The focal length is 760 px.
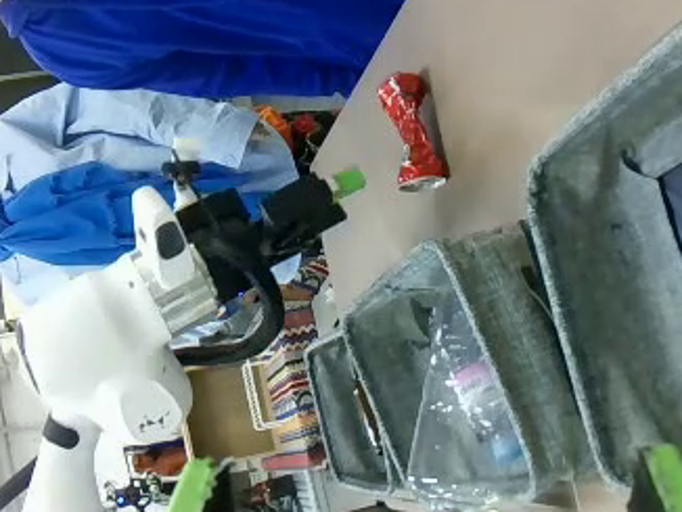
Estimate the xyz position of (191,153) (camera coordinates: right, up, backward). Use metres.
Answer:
(-0.272, 0.184, -1.337)

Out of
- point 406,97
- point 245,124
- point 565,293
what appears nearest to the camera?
point 565,293

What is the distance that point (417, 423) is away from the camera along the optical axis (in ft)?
2.573

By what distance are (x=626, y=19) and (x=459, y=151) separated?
296 millimetres

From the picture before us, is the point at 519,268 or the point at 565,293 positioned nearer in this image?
the point at 565,293

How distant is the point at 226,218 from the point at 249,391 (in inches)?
80.58

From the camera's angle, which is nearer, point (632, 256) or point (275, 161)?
point (632, 256)

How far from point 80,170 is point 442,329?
32.04 inches

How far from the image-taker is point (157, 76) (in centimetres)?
97.7

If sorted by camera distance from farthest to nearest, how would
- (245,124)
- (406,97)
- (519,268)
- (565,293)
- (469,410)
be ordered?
(245,124) → (406,97) → (469,410) → (519,268) → (565,293)

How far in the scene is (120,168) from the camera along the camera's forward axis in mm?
1330

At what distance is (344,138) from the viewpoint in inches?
43.63

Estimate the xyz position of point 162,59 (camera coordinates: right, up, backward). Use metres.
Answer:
(-0.241, 0.259, -0.961)

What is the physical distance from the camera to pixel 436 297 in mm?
829

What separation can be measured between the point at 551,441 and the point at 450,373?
0.237m

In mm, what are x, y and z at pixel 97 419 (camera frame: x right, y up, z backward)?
(-208, -137, -609)

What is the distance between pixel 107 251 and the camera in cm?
134.0

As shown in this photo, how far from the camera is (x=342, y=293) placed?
122.2 centimetres

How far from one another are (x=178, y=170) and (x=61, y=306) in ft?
0.521

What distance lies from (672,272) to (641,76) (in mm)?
155

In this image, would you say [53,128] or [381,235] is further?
[53,128]

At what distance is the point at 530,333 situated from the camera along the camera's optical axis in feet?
1.830

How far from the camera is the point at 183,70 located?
0.986 metres
